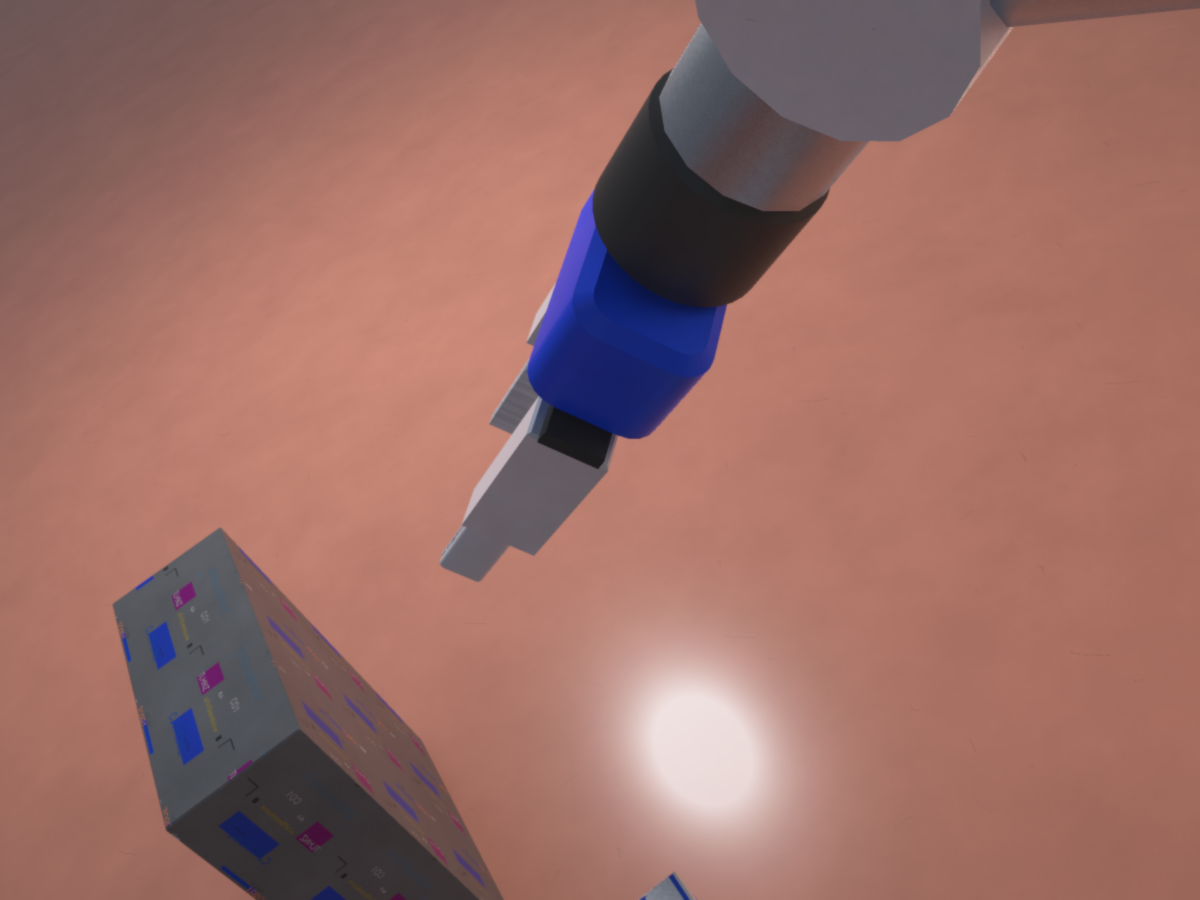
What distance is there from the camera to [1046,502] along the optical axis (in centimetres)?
66.0

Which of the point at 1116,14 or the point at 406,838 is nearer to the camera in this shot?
the point at 1116,14

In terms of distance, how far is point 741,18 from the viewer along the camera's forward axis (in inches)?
10.24

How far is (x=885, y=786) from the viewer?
585 mm

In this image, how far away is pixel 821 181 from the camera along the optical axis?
0.985 ft

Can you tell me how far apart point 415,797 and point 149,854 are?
0.859ft

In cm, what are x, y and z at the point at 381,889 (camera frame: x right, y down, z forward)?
(-9.6, 19.4, 54.2)

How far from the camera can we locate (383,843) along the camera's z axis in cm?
53.0

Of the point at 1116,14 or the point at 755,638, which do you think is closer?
the point at 1116,14

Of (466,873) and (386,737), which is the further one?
(386,737)

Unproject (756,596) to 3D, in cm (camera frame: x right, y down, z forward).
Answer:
(8.9, 8.3, 69.9)

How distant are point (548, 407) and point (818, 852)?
312 millimetres

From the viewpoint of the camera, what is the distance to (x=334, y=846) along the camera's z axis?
0.52 meters

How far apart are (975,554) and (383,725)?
0.33 meters

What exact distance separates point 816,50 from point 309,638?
1.484 ft

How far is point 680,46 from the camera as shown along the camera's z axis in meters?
1.24

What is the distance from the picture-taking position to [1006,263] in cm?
80.6
